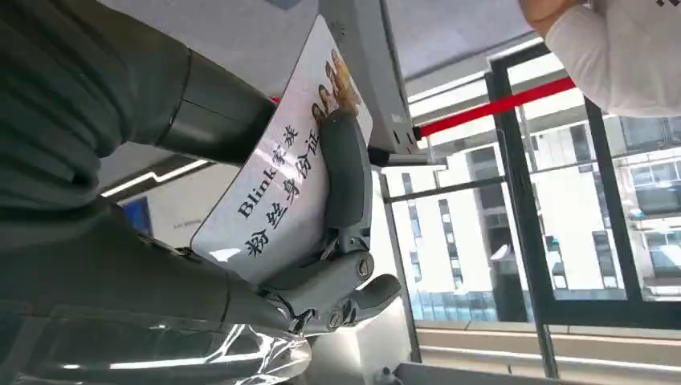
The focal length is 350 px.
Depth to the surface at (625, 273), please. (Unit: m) Approximately 2.401 m.
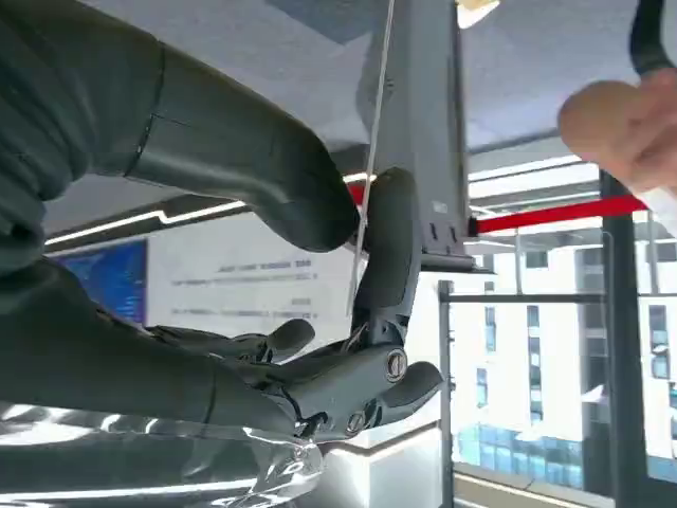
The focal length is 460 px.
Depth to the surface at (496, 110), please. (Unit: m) Approximately 2.564 m.
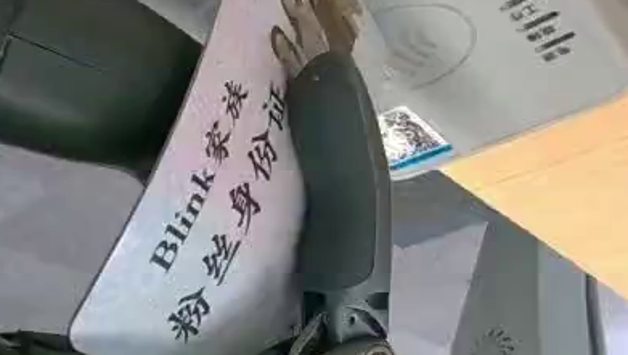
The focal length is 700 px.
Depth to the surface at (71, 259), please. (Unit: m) Approximately 2.237 m.
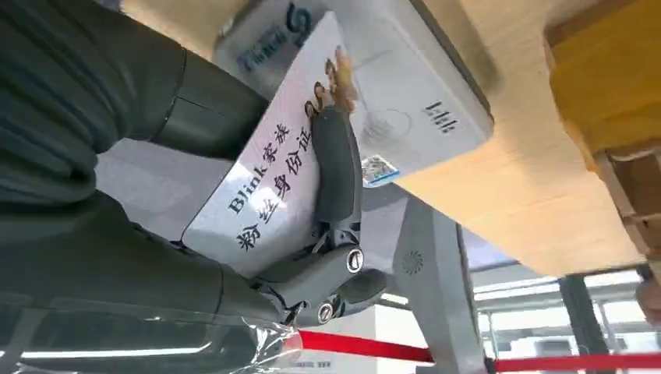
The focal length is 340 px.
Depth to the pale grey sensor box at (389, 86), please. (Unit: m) Approximately 0.136 m.
